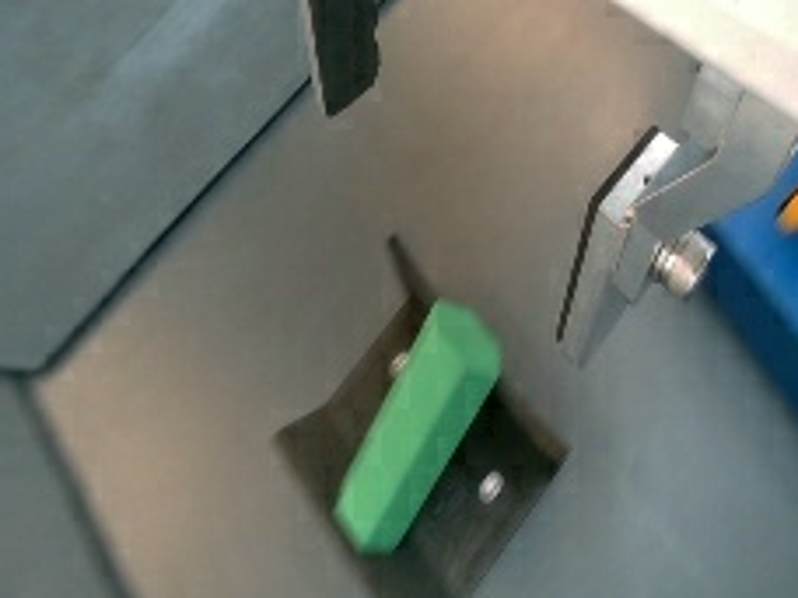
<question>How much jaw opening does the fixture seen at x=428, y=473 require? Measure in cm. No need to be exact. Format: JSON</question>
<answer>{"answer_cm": 4}</answer>
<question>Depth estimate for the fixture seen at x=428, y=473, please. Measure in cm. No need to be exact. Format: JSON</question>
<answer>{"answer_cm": 27}</answer>
